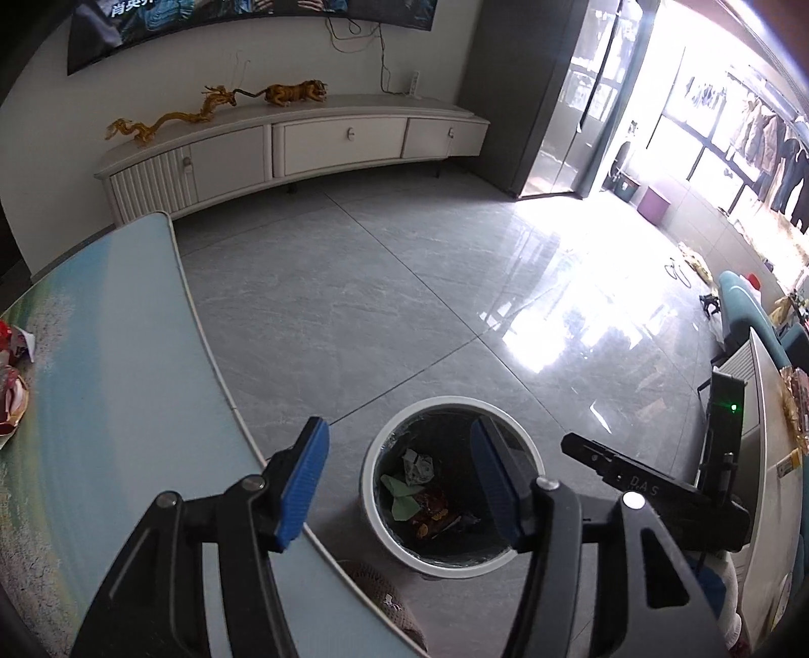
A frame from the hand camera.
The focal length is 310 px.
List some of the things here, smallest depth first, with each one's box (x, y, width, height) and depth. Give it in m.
- white trash can: [360, 396, 185, 183], 0.459 m
- green paper scrap: [391, 496, 30, 25], 0.483 m
- green paper scrap: [380, 475, 44, 23], 0.491 m
- crumpled plastic wrapper: [402, 449, 32, 37], 0.495 m
- white tv cabinet: [95, 95, 393, 130], 0.825 m
- golden tiger figurine: [235, 80, 92, 27], 0.830 m
- golden dragon figurine: [105, 80, 222, 66], 0.832 m

